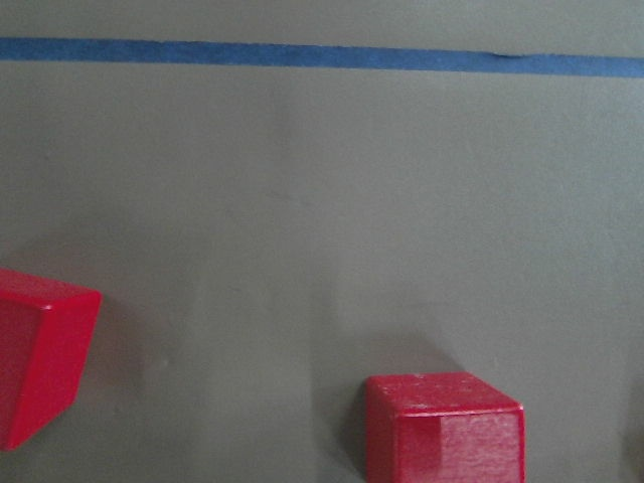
point <558, 130> depth: 22.7 cm
point <151, 157> depth: 20.6 cm
point <224, 445> / point <412, 335> distance: 9.7 cm
viewer distance to point <224, 445>: 20.7 cm
measured distance point <143, 460> to point <151, 157>: 13.2 cm
point <143, 460> camera distance: 20.3 cm
Euclidean point <599, 89>–point <623, 278>: 9.4 cm
